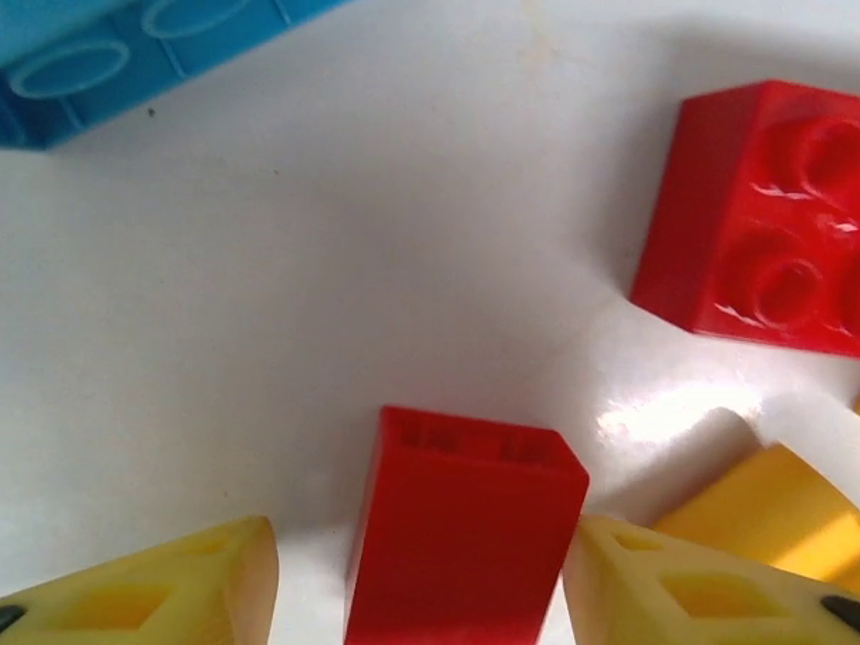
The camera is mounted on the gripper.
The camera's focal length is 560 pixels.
Sliding the red lego at x=471, y=512 straight sideways in the image until it meets the blue lego at x=101, y=40, which direction would it travel: left or right?
left
If a person described the red lego at x=471, y=512 as being to the left of the blue lego at x=101, y=40 here, did they make an error?
yes
Trimming the image upward from its lower edge, which of the red lego at x=471, y=512 or the blue lego at x=101, y=40 is the last to be trimmed off?
the blue lego
